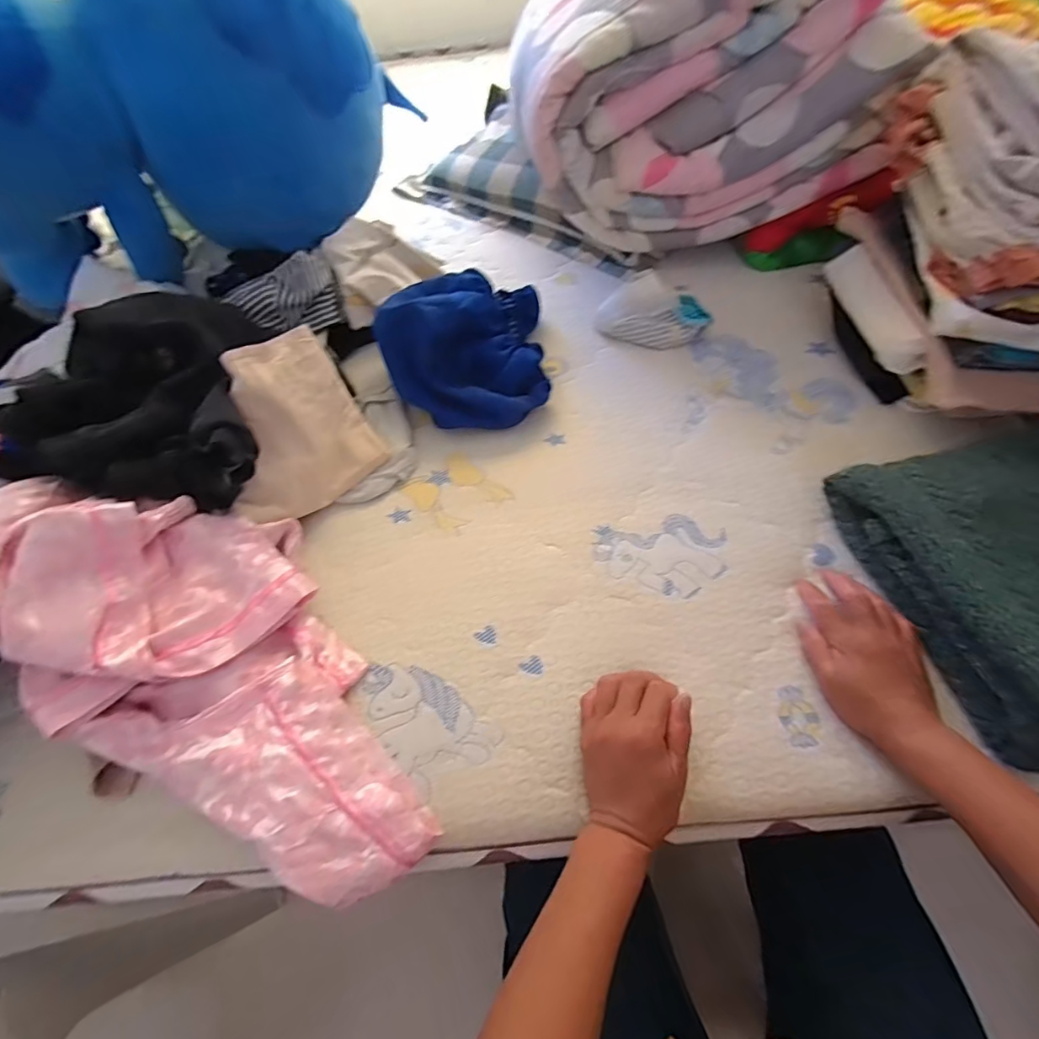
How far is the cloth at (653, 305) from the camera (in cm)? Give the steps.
Edge pixels: (613, 292), (691, 343)
Actual span: about 13.2 cm
Apparent span = sqrt((691 - 613)^2 + (343 - 292)^2) = 93 px
Focal length: about 520 px
Depth = focal length * actual span / apparent span = 520 * 13.2 / 93 = 73.8 cm
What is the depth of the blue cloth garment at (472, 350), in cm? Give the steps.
Edge pixels: (379, 350), (543, 350)
Actual span: about 21.4 cm
Apparent span = 543 - 379 = 164 px
Depth = focal length * actual span / apparent span = 520 * 21.4 / 164 = 67.9 cm
